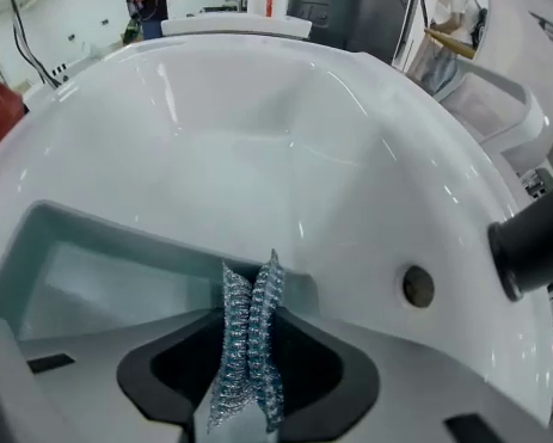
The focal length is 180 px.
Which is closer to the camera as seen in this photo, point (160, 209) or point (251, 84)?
point (160, 209)

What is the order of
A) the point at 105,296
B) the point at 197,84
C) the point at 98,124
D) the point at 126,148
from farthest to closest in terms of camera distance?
the point at 197,84 > the point at 126,148 > the point at 98,124 > the point at 105,296

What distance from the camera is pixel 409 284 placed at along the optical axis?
8.4 cm

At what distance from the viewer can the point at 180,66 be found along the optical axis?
160mm

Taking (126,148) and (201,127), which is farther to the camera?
(201,127)

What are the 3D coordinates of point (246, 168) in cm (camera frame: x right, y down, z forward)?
(-3.3, -6.0, 19.9)

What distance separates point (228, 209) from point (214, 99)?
144mm

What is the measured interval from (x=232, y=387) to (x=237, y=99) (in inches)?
10.59

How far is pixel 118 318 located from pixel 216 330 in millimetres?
67

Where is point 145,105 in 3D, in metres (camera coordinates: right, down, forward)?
(-0.149, -0.137, 0.156)

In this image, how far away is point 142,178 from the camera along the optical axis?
0.156 m

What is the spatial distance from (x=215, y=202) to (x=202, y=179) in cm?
3.3

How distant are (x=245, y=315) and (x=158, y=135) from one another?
217 millimetres

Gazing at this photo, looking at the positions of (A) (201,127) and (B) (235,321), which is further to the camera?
(A) (201,127)

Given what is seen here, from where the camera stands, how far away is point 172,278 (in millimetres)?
111

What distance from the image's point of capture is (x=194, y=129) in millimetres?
203

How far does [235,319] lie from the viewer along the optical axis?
89 mm

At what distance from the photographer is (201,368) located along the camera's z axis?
6.7cm

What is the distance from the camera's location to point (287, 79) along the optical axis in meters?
0.186

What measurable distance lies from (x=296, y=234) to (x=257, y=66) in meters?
0.201

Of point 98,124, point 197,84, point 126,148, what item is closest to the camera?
point 98,124

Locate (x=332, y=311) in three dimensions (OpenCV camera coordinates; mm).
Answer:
(46, 71, 133)

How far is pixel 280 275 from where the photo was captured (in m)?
0.107
